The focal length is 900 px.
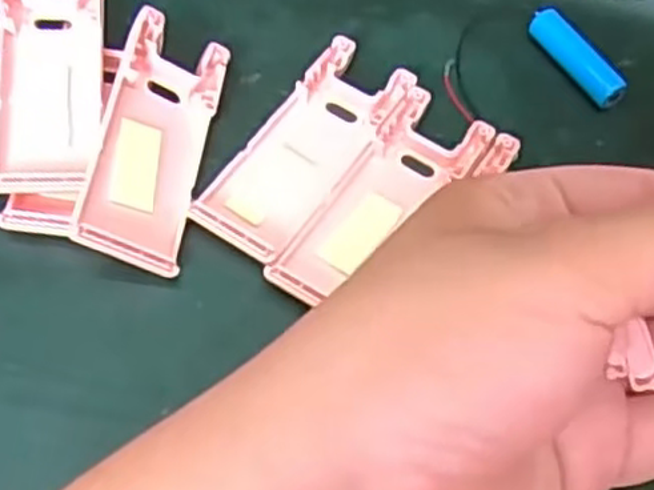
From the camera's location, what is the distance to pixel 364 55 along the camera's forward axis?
1.233ft

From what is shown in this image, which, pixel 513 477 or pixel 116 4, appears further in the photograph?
pixel 116 4

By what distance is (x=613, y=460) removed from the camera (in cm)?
21.9

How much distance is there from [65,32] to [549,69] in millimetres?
199

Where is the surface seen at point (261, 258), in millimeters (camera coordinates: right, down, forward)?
(-23, 5, 317)

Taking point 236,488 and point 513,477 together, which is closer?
point 236,488

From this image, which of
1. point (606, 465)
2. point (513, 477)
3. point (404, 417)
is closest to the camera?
point (404, 417)

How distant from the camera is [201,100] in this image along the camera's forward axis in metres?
0.349

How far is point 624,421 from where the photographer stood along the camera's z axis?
222 mm

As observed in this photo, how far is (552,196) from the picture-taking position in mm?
220

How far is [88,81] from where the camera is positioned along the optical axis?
0.346 meters

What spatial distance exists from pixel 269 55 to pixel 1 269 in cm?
13.7

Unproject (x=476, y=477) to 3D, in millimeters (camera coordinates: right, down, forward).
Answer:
(30, 46, 177)

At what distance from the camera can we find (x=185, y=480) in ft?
0.557

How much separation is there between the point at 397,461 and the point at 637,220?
6.7 centimetres

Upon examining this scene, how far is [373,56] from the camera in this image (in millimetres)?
375

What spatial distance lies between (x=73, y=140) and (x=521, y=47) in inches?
7.48

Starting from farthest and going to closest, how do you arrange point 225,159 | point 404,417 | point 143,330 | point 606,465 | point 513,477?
point 225,159 → point 143,330 → point 606,465 → point 513,477 → point 404,417

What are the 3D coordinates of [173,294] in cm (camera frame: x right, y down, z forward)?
(-5.4, 1.7, 31.5)

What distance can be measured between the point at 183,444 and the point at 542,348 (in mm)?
72

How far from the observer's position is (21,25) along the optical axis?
348mm

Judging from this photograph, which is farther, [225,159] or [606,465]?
[225,159]

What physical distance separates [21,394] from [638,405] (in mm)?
194
